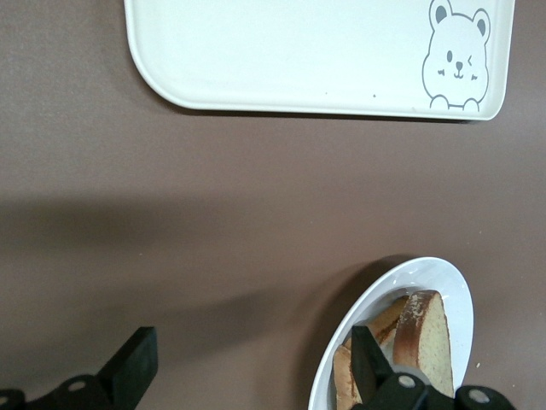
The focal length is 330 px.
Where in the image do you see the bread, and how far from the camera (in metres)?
(431, 337), 0.269 metres

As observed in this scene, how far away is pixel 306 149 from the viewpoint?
0.248m

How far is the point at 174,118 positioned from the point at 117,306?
0.116 m

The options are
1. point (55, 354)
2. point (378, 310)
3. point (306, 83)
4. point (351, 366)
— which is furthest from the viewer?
point (378, 310)

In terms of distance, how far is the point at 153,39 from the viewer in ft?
0.593

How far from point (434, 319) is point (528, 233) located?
0.986ft

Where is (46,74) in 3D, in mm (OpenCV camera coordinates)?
(-113, -66, 161)

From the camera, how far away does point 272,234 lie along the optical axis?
9.55 inches

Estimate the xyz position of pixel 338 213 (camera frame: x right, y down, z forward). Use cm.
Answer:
(5.1, 0.4, 27.3)

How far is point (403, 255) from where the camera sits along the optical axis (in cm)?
32.6

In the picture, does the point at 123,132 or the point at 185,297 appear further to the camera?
the point at 185,297

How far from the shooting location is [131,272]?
0.195 m

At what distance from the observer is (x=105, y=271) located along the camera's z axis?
18.8 centimetres

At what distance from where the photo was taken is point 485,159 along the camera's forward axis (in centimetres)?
38.1

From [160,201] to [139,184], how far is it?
0.62 inches

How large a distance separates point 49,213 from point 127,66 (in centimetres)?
8.8

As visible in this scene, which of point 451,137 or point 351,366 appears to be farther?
point 451,137

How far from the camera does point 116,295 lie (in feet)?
0.632
